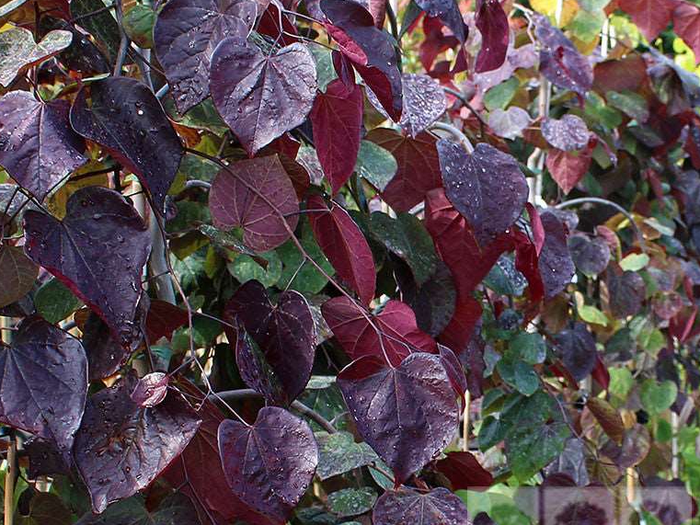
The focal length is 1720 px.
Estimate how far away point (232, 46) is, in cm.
117.8
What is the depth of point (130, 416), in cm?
117.0
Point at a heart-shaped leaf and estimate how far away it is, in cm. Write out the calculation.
Location: (94, 253)
Edge pixels: (66, 207), (138, 336)
Span in the image = √((138 - 66)² + (336 - 207)²) = 148 px
Actual span ≈ 9.9 cm
Depth = focal length × actual span / span in the image = 1720 × 9.9 / 148 = 115.1 cm
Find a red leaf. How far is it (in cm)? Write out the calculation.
Location: (338, 131)
Edge pixels: (335, 193), (339, 79)
Span in the image = √((339 - 335)² + (193 - 79)²) = 114 px
Actual span ≈ 8.5 cm
Depth = focal length × actual span / span in the image = 1720 × 8.5 / 114 = 128.2 cm
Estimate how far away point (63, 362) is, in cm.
116.3
